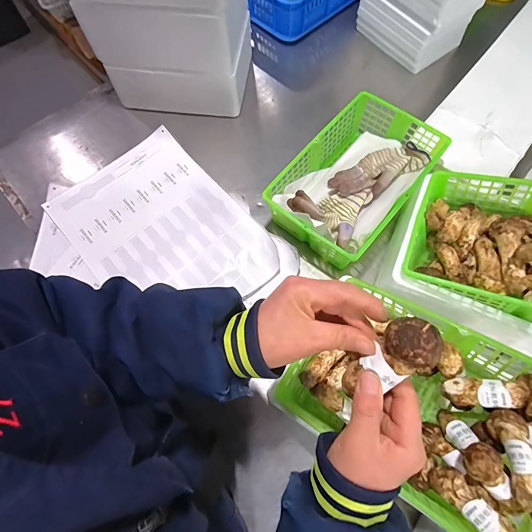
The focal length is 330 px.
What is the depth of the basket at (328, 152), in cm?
69.2
